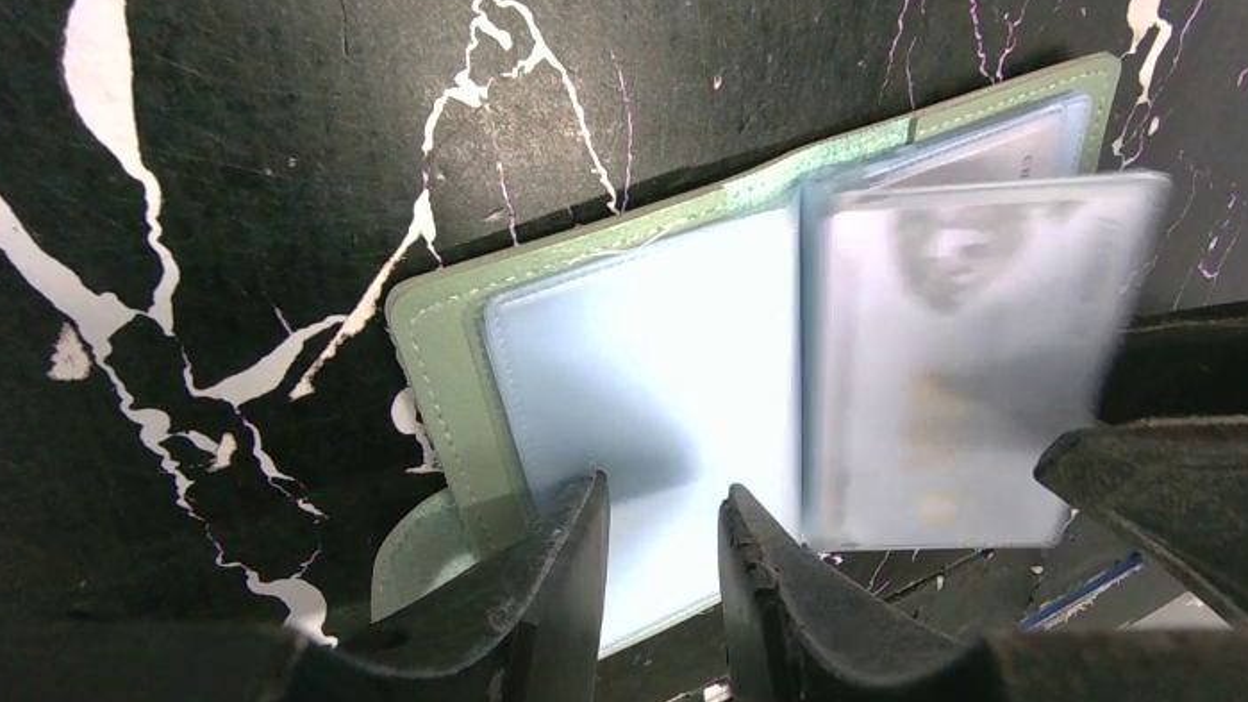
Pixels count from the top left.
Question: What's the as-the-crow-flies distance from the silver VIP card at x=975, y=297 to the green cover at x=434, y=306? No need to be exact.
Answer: 10 cm.

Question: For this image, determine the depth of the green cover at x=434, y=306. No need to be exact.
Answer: 12 cm.

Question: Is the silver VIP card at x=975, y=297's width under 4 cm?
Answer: No.

